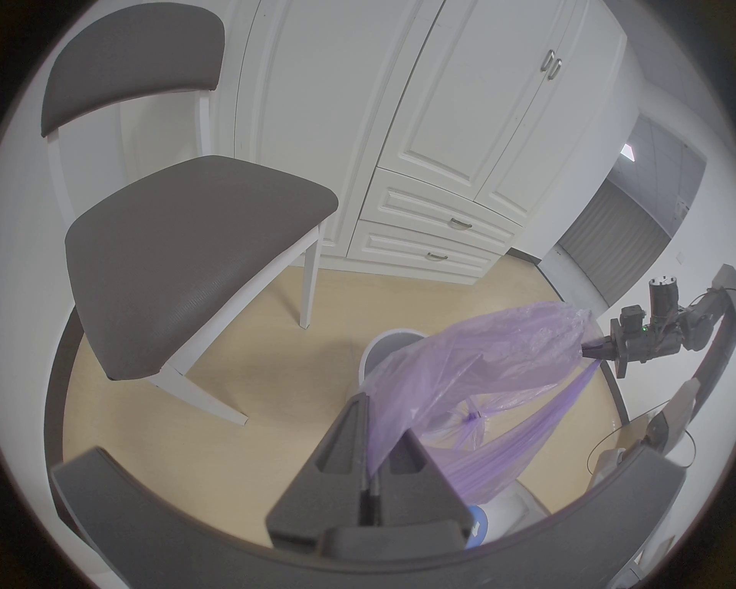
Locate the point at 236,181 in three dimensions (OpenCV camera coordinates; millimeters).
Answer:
(-211, -182, 257)

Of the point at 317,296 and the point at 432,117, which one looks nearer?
the point at 432,117

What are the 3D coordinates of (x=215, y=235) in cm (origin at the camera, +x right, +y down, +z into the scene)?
(-16.2, -6.3, 17.5)

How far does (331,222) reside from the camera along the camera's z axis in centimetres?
65.0

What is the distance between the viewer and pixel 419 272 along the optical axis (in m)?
0.941

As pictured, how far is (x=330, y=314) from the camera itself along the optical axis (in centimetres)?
69.1

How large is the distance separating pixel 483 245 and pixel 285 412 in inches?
39.61

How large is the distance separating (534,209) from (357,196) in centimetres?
81.6

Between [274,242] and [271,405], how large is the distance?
0.447 m

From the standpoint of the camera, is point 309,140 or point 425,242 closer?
point 309,140

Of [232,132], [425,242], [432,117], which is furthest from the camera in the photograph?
[425,242]

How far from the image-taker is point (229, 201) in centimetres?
22.0

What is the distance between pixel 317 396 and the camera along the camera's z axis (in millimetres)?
502

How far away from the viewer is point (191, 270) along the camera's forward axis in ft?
0.458

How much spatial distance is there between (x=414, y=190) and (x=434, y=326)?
0.534 metres

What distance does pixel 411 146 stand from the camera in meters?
0.482

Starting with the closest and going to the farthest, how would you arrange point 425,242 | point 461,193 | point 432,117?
point 432,117, point 461,193, point 425,242

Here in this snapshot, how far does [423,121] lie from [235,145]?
508 millimetres

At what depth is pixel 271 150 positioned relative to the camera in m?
0.425

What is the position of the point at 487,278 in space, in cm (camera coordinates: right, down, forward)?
(82.4, -11.1, 124.3)

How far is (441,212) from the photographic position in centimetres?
67.2

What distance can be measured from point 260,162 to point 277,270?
399mm

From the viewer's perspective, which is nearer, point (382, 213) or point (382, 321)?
point (382, 213)
